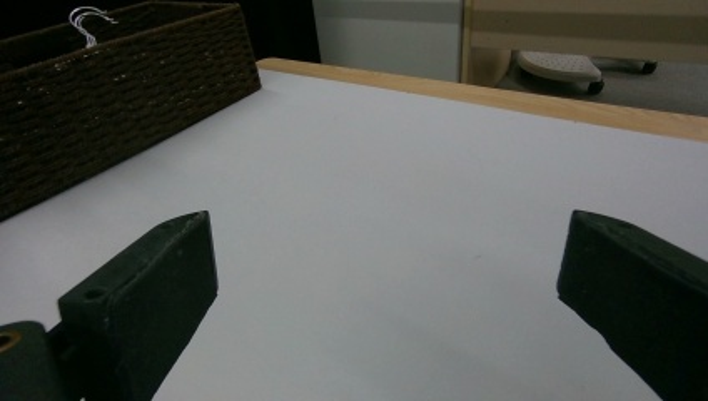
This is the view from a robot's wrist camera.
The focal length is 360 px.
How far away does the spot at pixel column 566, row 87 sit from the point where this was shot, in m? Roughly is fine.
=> About 1.65 m from the camera.
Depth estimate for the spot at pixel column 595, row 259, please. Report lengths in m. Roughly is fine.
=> About 0.08 m from the camera.
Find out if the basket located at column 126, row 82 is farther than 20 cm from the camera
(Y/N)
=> Y
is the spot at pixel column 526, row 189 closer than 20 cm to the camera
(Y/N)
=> N
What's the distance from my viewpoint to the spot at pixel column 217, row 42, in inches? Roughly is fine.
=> Approximately 19 in.
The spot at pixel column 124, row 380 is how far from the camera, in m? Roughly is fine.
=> Depth: 0.06 m.
